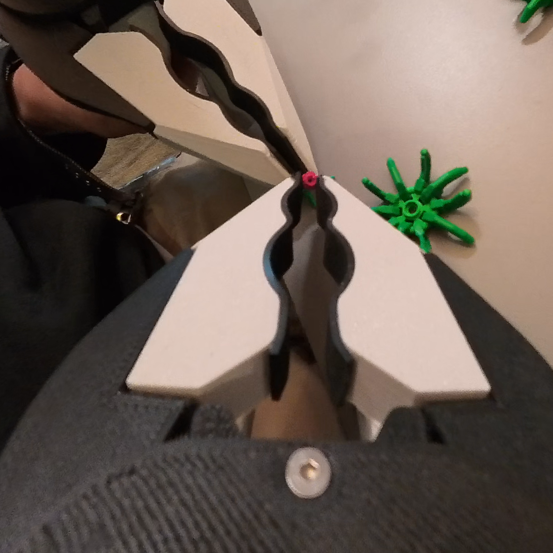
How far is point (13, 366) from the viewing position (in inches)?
6.93

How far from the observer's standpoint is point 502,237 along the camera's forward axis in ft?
0.40

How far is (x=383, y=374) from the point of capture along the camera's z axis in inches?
2.72

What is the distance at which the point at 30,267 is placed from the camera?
0.667 ft

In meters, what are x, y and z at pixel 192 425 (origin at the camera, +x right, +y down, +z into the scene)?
(-0.012, 0.022, 0.065)

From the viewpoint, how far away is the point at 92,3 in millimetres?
135

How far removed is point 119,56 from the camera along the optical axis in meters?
0.14

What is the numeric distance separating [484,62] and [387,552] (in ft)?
0.53

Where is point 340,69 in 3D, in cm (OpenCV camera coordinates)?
(3.3, -10.4, 16.9)

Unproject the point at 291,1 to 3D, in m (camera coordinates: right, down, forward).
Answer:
(0.009, -0.164, 0.196)

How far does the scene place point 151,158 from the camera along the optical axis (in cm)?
30.4

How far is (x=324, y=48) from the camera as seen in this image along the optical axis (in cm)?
17.7

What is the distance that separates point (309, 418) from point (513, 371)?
99mm

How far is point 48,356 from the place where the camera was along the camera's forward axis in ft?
0.59

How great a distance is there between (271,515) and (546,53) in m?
0.17
